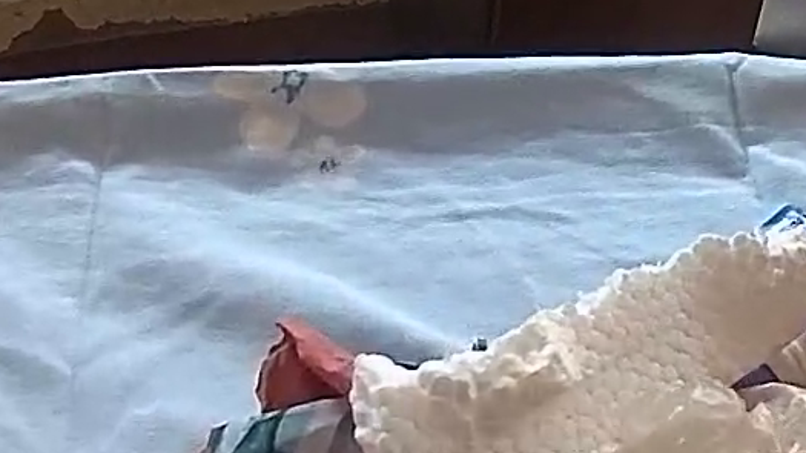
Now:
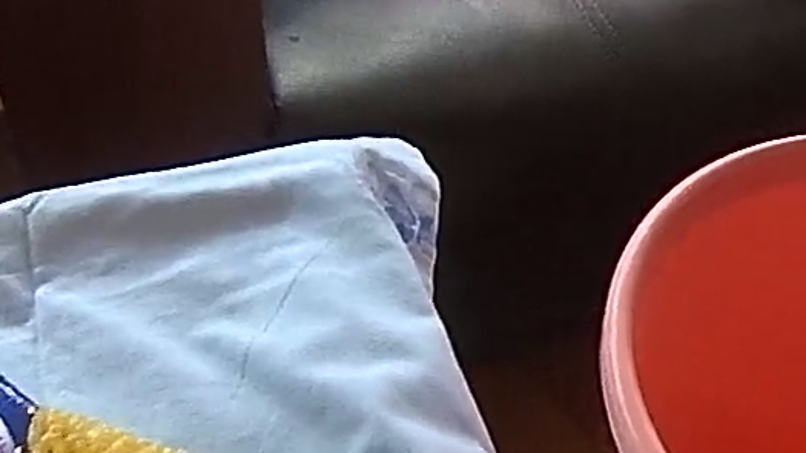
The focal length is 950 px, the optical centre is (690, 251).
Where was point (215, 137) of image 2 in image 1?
hidden
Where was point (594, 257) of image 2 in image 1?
out of view
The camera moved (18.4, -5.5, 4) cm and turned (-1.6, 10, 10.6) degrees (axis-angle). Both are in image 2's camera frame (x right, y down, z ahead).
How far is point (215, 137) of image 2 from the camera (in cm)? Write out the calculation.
Same point in image 1: hidden, so can't triangulate
Depth ≈ 56.7 cm
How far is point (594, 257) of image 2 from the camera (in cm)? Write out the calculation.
Same point in image 1: out of view, so can't triangulate
Depth ≈ 84.0 cm
